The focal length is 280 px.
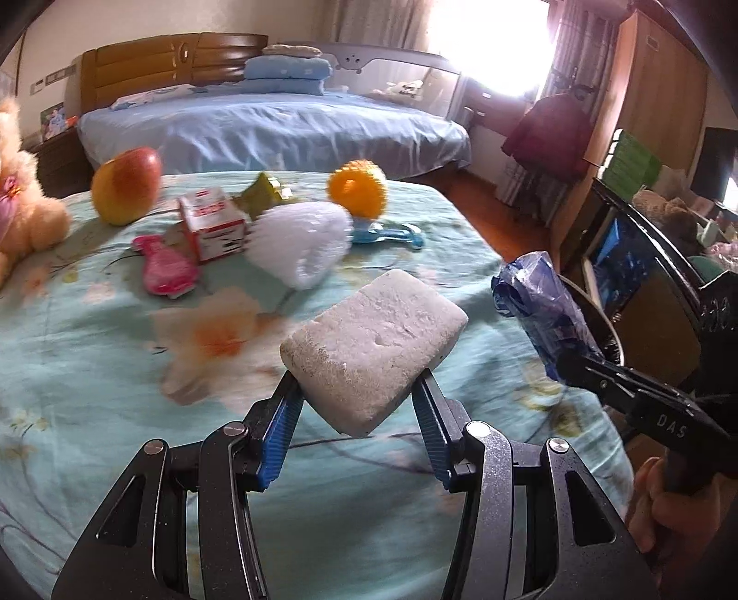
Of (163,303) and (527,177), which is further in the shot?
(527,177)

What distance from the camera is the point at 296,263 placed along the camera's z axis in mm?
183

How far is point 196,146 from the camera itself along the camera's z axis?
0.361 metres

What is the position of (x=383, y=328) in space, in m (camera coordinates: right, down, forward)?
(0.012, 0.010, 0.116)

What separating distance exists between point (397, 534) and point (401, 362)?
0.090 meters

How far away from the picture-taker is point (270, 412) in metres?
0.086

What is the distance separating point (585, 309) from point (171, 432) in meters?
0.533

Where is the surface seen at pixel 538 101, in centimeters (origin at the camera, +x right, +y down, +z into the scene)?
(135.2, -149.3, 137.7)

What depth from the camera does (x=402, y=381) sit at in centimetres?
10.1

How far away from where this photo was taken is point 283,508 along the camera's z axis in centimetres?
10.6

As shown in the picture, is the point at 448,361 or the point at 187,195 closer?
the point at 448,361

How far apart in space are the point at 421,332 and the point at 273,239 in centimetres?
12.0

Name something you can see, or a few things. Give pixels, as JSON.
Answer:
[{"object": "floral cloth", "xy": [92, 369]}]

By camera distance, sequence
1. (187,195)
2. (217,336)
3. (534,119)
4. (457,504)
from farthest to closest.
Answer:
1. (534,119)
2. (187,195)
3. (217,336)
4. (457,504)

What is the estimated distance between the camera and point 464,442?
0.235 feet

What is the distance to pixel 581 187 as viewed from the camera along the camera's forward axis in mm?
1276

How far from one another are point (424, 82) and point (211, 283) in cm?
203.2

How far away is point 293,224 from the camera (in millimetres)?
188
